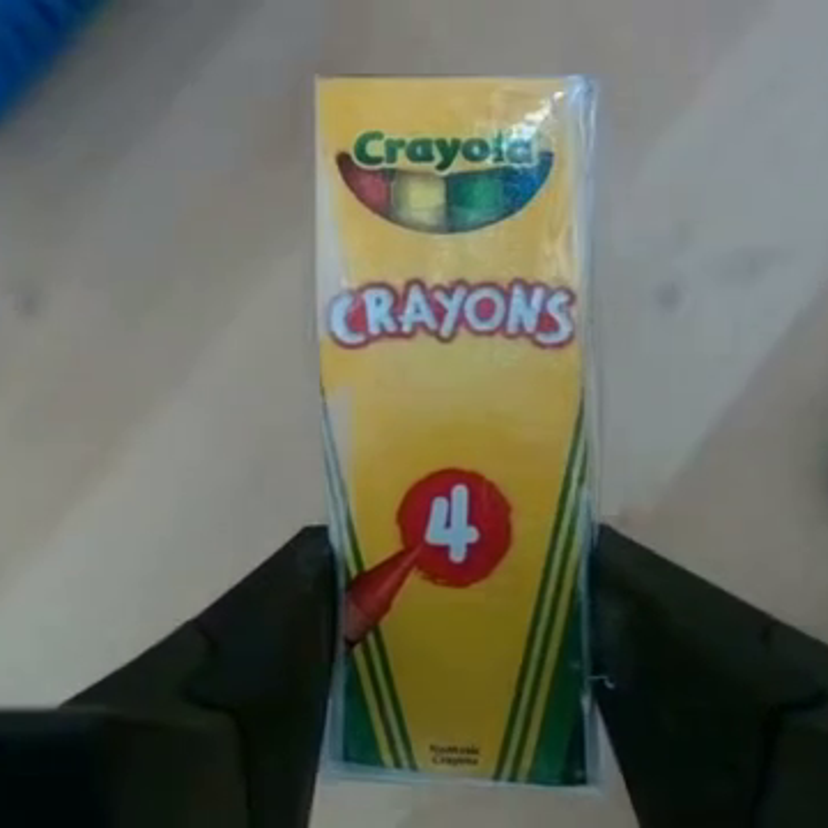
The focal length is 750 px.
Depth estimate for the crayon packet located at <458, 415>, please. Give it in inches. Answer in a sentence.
In camera coordinates, the crayon packet located at <458, 415> has a depth of 4.0 inches.
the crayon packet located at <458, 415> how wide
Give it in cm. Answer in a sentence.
The breadth of the crayon packet located at <458, 415> is about 3.6 centimeters.
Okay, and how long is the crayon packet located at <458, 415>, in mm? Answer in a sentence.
Along its longest axis, the crayon packet located at <458, 415> measures 96 millimeters.
